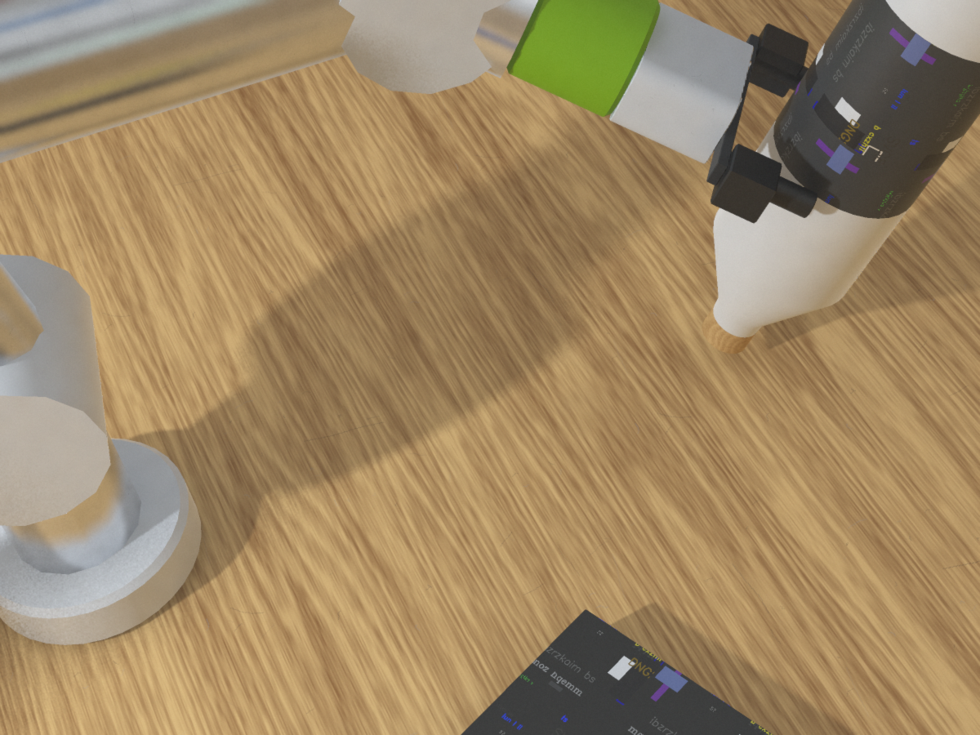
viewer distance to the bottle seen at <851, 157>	100 cm
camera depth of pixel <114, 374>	125 cm
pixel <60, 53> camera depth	91 cm
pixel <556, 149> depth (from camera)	133 cm
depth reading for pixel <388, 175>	134 cm
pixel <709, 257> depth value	124 cm
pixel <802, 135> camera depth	102 cm
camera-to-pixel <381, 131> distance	137 cm
